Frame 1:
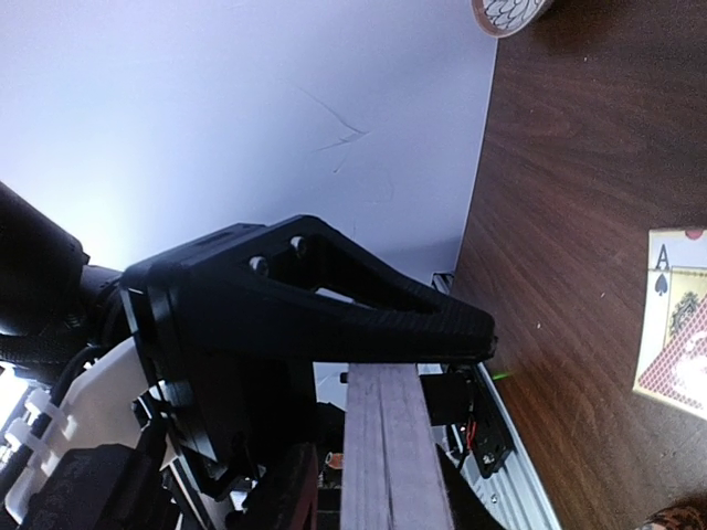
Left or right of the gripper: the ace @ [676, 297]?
Right
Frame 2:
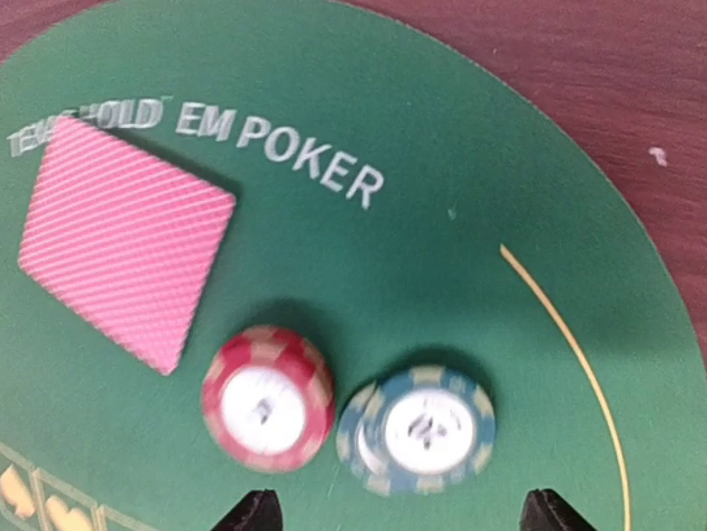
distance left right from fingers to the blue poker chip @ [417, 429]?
Right by 0.2 inches
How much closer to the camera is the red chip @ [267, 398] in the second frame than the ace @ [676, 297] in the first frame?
0.9 inches
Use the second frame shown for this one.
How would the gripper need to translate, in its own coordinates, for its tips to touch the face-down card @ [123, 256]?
Left by 3.7 inches, then up by 1.6 inches, then forward by 2.4 inches
